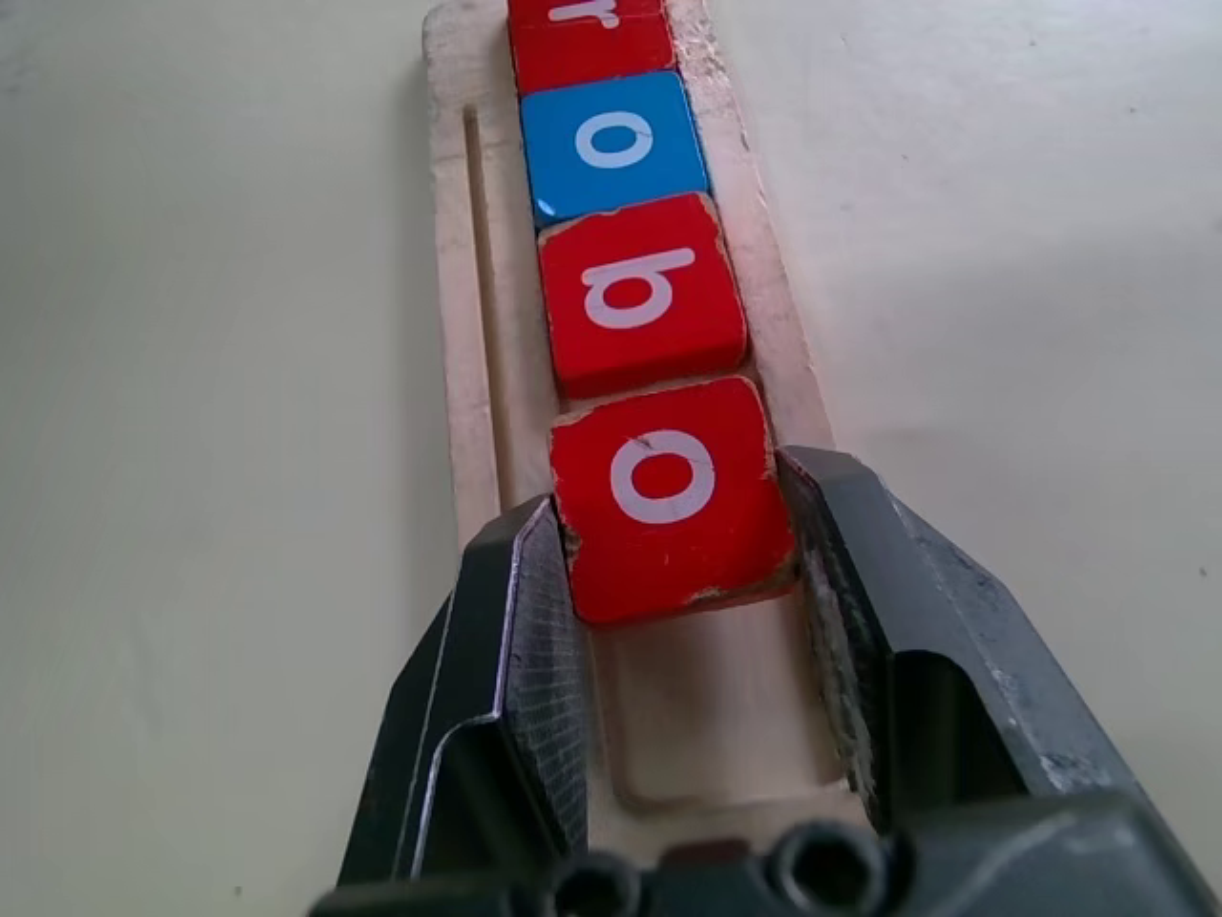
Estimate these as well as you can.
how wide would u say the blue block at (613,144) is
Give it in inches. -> Maybe 1.2 inches.
